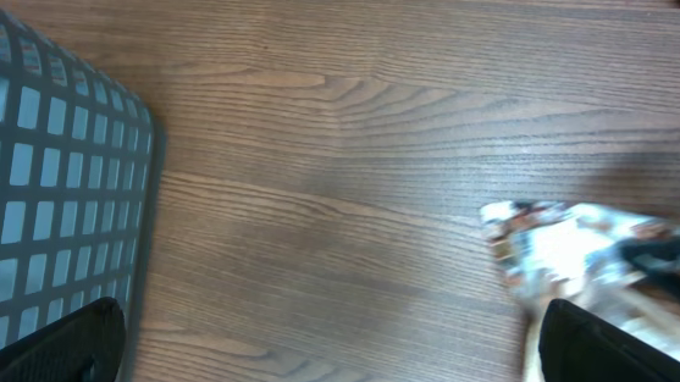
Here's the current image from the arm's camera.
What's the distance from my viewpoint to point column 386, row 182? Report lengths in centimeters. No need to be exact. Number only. 39
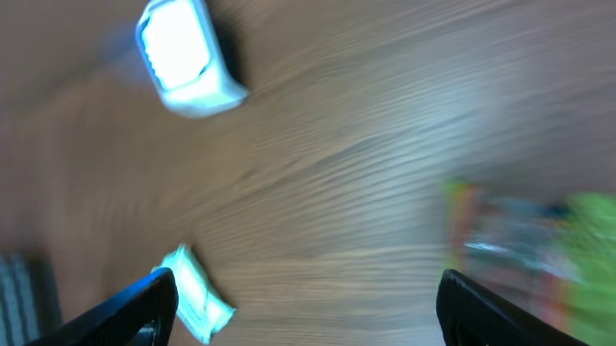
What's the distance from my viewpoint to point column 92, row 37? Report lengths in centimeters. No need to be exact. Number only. 54
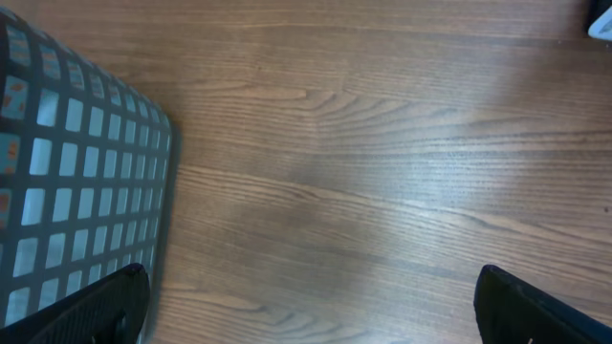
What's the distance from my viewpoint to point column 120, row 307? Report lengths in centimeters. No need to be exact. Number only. 8
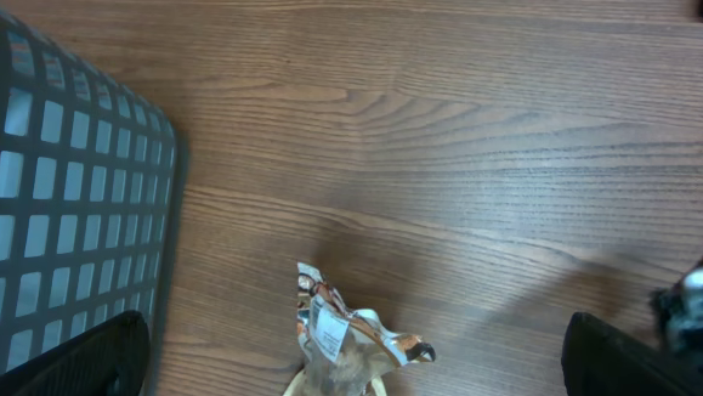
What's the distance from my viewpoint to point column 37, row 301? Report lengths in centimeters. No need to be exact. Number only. 25
